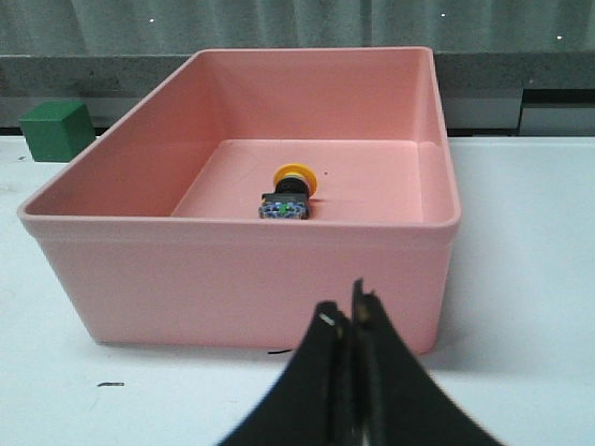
The real-world width of the pink bin is close to 24.3 cm.
As the crow flies, the button at [287, 193] to the pink bin at [247, 262] is 14.7 cm.
